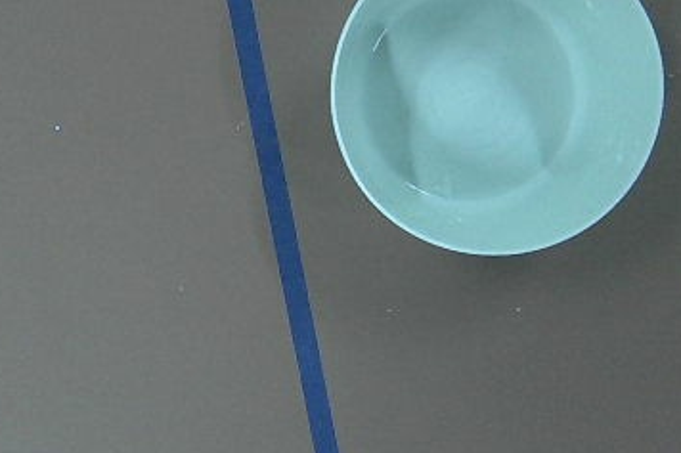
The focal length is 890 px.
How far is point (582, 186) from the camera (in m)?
0.348
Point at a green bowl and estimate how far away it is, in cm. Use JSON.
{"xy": [494, 92], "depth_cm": 36.4}
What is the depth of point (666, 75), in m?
0.364
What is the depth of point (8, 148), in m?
0.377
